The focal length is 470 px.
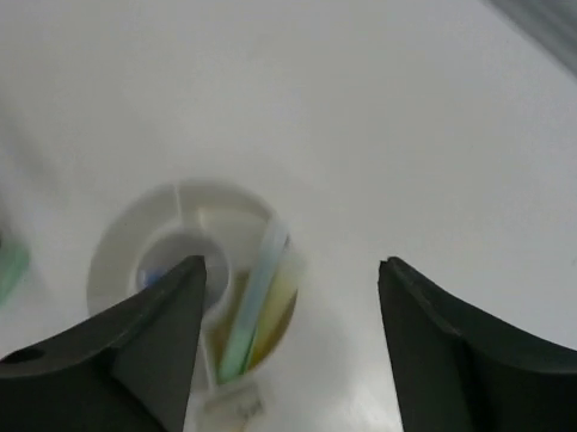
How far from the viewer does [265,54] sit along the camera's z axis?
46.8cm

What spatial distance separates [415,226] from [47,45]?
412 millimetres

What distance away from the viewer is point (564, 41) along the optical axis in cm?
46.5

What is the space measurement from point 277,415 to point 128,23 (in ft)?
1.341

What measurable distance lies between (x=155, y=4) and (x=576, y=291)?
0.491 metres

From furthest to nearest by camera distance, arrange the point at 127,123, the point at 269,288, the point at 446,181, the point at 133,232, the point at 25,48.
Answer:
the point at 25,48 > the point at 127,123 > the point at 446,181 > the point at 133,232 > the point at 269,288

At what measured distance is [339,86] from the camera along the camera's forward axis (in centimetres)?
45.3

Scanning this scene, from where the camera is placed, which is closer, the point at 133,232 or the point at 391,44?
the point at 133,232

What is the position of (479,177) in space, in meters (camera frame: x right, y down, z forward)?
(0.174, -0.035, 0.420)

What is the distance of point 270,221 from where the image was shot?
0.324m

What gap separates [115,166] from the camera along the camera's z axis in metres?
0.442

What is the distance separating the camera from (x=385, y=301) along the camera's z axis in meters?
0.137

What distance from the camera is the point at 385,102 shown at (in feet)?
1.464

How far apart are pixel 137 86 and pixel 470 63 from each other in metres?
0.330

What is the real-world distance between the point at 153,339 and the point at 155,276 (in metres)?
0.212

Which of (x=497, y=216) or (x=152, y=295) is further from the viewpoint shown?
(x=497, y=216)

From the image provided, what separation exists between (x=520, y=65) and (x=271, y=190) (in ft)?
0.902

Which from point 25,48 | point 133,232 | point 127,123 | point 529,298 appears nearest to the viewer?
point 133,232

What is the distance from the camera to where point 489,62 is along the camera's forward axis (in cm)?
45.3

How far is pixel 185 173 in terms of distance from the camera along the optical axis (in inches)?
17.18

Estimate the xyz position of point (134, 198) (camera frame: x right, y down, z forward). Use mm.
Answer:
(-141, -16, 432)

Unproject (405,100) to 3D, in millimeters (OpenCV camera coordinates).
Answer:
(113, -111, 445)

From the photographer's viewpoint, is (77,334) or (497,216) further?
(497,216)
